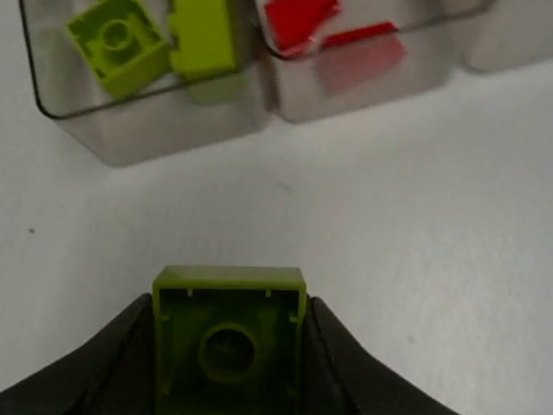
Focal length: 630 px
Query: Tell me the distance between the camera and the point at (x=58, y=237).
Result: 261 mm from the camera.
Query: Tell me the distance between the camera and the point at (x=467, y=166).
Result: 256 mm from the camera.
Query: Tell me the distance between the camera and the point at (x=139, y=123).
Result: 227 mm from the camera.
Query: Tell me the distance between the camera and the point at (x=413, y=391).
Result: 91 mm from the camera.
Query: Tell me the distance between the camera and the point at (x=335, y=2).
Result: 261 mm from the camera.
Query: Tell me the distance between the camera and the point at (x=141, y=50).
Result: 260 mm from the camera.
